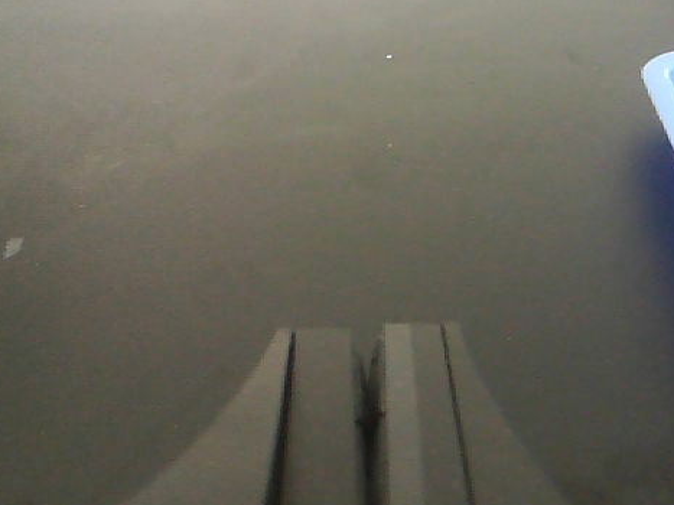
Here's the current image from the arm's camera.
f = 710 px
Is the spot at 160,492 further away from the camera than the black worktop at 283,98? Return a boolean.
false

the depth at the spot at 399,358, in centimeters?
approx. 10.1 centimeters

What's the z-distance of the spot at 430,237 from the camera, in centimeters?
approx. 34.1 centimeters

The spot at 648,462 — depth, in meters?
approx. 0.243 meters

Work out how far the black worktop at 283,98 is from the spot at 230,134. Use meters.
approx. 0.052 meters

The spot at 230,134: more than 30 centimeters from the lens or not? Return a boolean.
true

